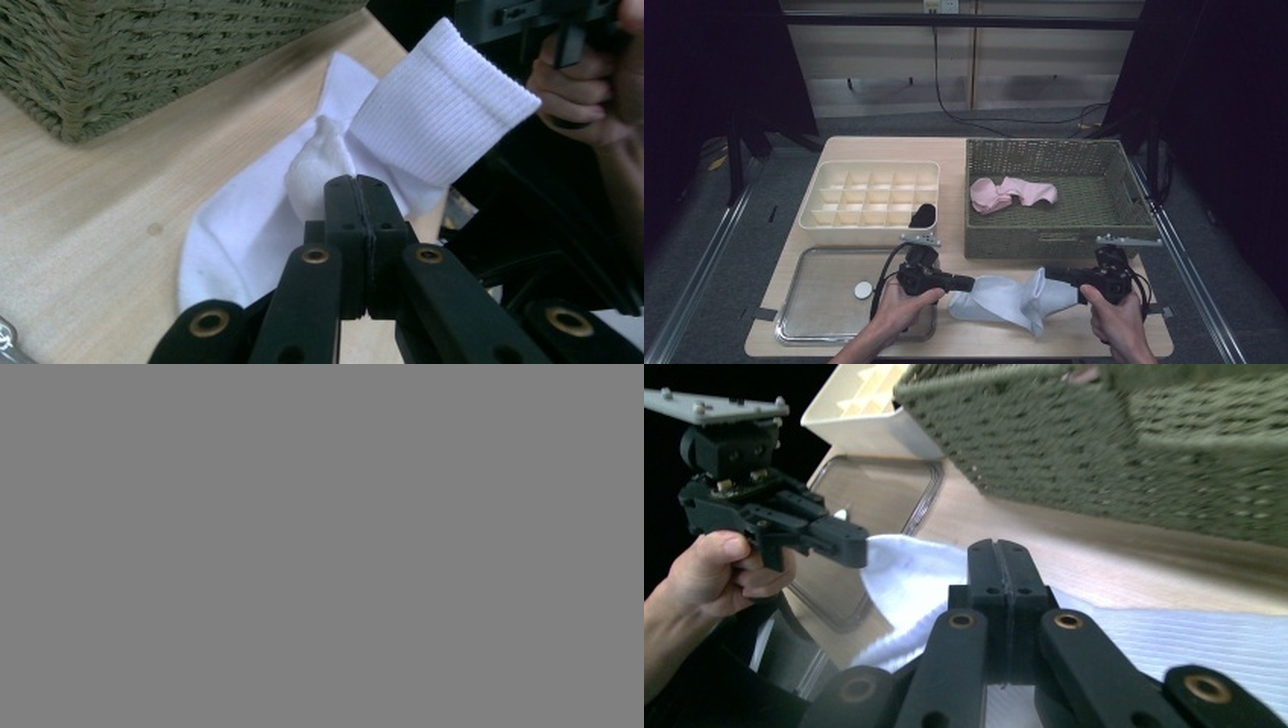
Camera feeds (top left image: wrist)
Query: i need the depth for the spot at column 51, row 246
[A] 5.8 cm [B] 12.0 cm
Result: B
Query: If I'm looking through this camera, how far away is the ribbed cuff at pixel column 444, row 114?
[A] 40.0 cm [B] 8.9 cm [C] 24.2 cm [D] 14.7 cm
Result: D
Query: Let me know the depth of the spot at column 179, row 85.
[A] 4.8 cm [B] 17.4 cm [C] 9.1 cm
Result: B
